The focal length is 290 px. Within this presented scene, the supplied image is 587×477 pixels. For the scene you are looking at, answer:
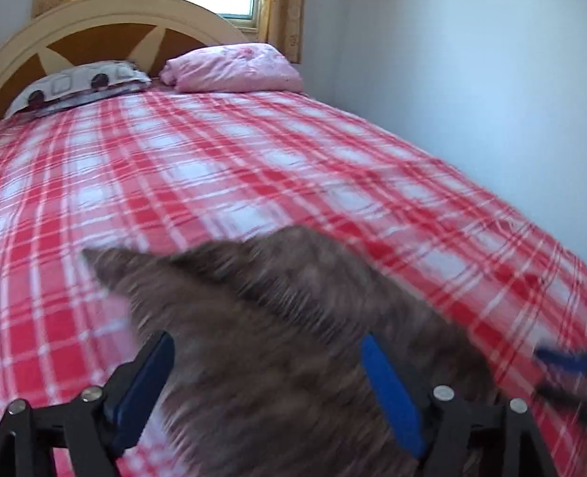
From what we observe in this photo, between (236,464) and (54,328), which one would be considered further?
(54,328)

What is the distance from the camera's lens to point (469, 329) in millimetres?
244

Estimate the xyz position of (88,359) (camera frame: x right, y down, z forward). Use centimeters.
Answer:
(-15.5, 9.0, 16.5)

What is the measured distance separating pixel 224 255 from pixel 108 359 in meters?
0.125

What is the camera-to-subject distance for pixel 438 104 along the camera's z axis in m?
1.407

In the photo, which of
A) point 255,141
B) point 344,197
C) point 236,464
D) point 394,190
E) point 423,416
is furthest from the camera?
point 255,141

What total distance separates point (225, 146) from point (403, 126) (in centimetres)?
152.0

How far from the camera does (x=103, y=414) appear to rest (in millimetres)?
55

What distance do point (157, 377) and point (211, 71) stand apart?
46.33 inches

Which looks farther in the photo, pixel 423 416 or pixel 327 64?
pixel 327 64

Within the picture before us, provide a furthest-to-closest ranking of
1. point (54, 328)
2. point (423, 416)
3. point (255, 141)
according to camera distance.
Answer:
point (255, 141)
point (54, 328)
point (423, 416)

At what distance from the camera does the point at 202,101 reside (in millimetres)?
841

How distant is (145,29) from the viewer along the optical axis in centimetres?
102.7

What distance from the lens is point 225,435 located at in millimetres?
109

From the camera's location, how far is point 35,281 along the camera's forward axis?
0.662 ft

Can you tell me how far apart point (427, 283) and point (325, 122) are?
24.51 inches

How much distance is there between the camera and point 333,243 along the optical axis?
0.254 metres

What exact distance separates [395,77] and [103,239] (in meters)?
1.892

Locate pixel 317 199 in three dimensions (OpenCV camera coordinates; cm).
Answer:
(3.4, -5.5, 40.2)

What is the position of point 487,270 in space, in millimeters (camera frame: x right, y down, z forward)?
(268, 38, 331)

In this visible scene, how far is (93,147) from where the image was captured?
0.486 metres

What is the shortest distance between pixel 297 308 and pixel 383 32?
2.031 meters

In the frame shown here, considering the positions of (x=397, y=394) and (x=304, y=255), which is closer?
(x=397, y=394)
